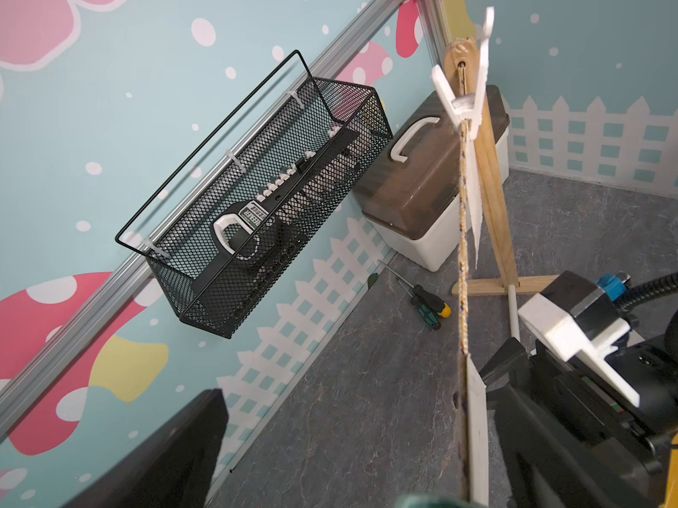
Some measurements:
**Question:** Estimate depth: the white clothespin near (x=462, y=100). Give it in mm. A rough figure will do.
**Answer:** about 181 millimetres

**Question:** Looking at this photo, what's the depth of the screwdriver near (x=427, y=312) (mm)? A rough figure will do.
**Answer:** about 582 millimetres

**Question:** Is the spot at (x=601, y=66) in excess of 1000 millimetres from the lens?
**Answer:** no

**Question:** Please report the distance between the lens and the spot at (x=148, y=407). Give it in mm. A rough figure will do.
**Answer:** about 545 millimetres

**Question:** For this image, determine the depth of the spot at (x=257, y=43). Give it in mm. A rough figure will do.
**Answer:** about 446 millimetres

